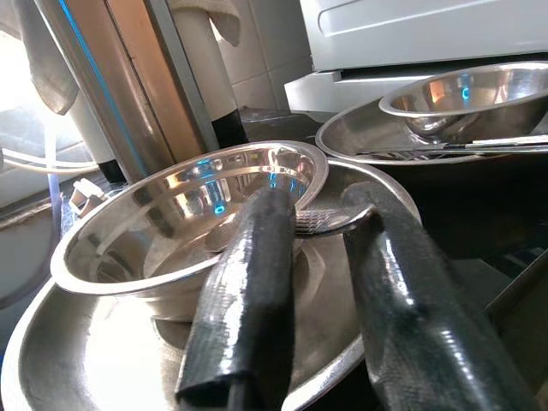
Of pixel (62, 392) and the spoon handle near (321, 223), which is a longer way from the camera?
Pixel (62, 392), it's more distant.
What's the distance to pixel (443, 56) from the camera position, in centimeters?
The camera is 34.3 cm from pixel (443, 56).
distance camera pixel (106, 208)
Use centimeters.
I'd say 19.9 cm.
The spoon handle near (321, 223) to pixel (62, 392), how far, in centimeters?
Somewhere around 12.4 cm.
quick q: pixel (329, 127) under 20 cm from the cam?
no
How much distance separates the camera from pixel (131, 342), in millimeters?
163 mm or so.
